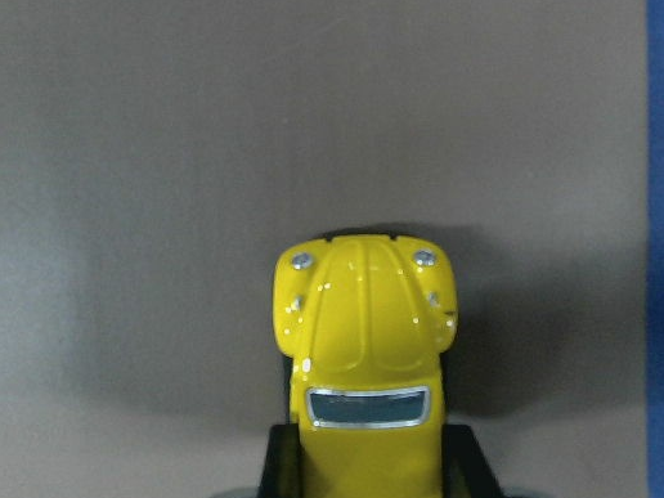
(1) Can you tell how far the car at 366,331 is from the camera, in centimetres?
Solution: 15.4
(2) Work out how far pixel 547,7 is from the camera's viewpoint. Use centimetres.
Solution: 16.1
(3) Kindly provide the distance between pixel 547,7 and the car at 366,331. Use centimetres.
Solution: 10.1
(4) Could you estimate how far pixel 363,108 is from the camera, in centimetres?
Solution: 16.7
(5) What distance separates pixel 83,453 from pixel 560,263, in centimetres?
Solution: 15.6
